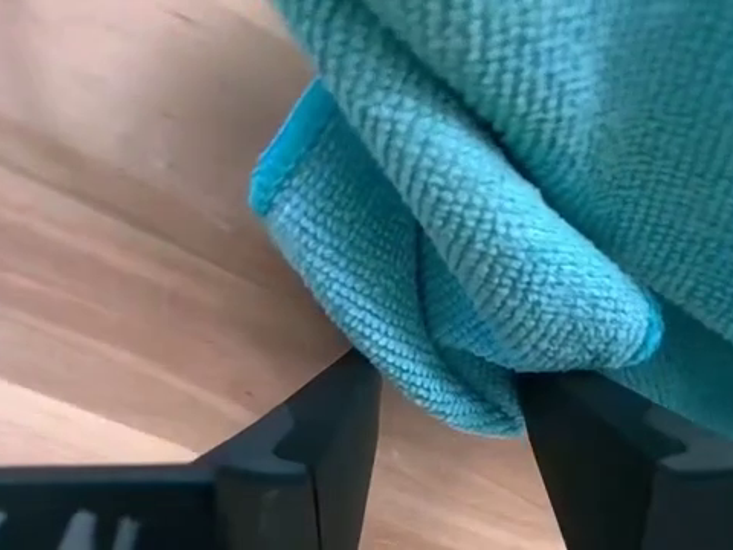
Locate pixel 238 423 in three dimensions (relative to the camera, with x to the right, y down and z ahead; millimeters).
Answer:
(-27, 32, 110)

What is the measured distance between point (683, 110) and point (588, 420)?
1.85 inches

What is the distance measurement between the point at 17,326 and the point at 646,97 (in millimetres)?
119

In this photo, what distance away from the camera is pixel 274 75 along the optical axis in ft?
0.286

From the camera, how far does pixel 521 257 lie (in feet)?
0.237

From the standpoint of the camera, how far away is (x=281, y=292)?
0.100 metres

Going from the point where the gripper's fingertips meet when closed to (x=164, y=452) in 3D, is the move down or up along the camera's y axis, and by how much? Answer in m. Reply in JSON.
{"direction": "down", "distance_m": 0.020}

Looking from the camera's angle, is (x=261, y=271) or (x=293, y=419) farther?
(x=261, y=271)

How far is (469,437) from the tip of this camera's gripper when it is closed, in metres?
0.020

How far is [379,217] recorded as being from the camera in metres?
0.085

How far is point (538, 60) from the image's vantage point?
0.220 feet

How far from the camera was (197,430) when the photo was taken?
110mm

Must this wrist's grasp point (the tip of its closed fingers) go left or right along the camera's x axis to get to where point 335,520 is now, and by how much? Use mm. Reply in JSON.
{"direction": "left", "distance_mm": 24}

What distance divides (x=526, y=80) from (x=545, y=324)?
0.036m

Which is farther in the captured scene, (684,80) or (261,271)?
(261,271)

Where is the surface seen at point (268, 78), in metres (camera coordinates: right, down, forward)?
(-0.017, -0.034, 0.087)

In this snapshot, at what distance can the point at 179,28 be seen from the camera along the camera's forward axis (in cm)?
8.5

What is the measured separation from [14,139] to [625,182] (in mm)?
103

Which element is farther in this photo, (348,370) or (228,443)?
(348,370)

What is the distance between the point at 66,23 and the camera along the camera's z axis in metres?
0.084

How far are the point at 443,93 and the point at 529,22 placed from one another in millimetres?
15

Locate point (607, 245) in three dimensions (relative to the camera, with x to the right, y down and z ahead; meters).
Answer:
(0.041, -0.005, 0.081)

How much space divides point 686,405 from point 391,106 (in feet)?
0.275

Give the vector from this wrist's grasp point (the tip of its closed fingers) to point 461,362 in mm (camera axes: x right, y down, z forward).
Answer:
(-1, -2, -14)

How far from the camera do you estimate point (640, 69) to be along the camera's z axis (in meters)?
0.067
